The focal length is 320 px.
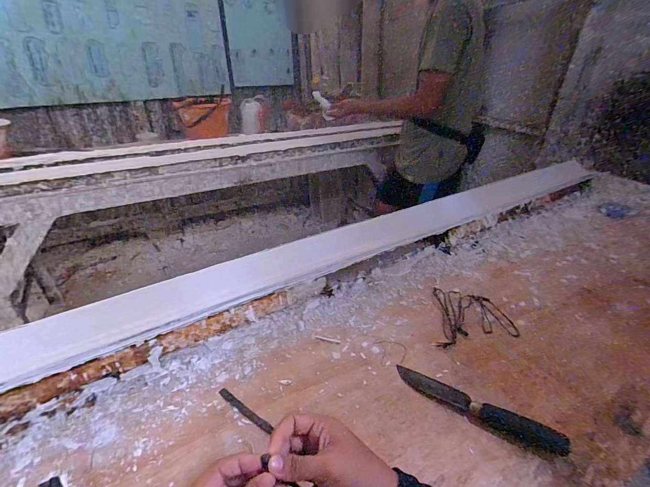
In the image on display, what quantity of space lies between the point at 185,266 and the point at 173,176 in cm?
99.8

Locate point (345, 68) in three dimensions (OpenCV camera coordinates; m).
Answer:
(0.140, -1.179, 2.185)

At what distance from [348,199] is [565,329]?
6.128 ft

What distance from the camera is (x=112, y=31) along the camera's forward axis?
5.380 feet

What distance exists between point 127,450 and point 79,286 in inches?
72.75

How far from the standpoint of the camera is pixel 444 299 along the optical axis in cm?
63.0

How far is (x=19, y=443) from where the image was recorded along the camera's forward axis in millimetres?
399

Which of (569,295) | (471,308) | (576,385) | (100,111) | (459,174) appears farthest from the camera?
(100,111)

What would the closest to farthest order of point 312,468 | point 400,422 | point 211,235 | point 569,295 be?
point 312,468, point 400,422, point 569,295, point 211,235

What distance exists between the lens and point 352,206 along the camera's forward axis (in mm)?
2363

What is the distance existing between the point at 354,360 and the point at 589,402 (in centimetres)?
32.7

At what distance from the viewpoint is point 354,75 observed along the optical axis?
7.339 ft

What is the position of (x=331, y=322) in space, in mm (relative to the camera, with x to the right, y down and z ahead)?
(12, 142, 580)

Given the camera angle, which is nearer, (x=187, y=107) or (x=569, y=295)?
(x=569, y=295)

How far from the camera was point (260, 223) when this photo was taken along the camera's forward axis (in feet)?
8.112

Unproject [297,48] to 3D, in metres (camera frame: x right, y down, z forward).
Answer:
(-0.171, -1.232, 2.055)

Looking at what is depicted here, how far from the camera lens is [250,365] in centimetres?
50.0

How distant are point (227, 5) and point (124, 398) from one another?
2.114 metres

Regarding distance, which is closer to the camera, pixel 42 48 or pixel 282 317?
pixel 282 317

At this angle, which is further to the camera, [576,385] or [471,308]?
[471,308]

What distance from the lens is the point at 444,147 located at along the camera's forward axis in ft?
4.323

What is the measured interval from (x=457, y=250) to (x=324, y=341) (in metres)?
0.421

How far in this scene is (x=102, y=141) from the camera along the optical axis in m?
1.920
